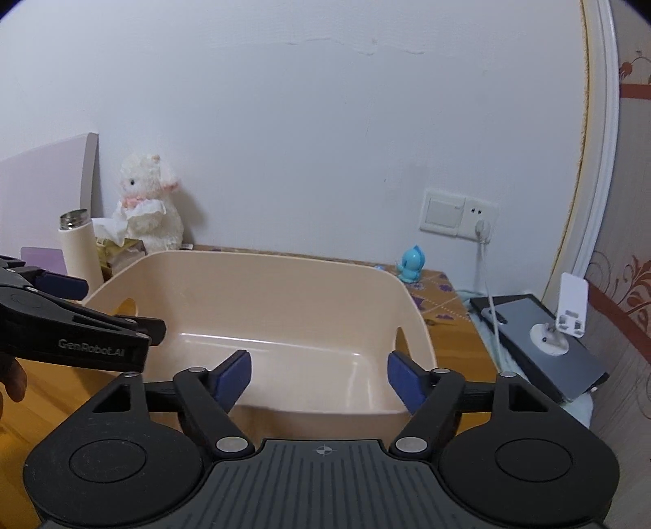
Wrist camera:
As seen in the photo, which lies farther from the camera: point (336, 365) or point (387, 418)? point (336, 365)
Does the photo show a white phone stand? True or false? true
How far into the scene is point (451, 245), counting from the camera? about 62.5 centimeters
